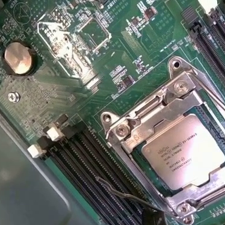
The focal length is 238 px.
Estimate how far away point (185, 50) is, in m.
0.14
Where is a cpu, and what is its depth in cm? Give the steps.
Location: (183, 151)
Endpoints: (158, 174), (209, 132)
Apparent size = sqrt((209 - 158)^2 + (174 - 132)^2) = 66 px
True size ≈ 4.3 cm
Distance = focal length * true size / apparent size = 238 * 4.3 / 66 = 15.5 cm
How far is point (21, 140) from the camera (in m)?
0.17
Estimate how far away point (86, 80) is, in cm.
15.6
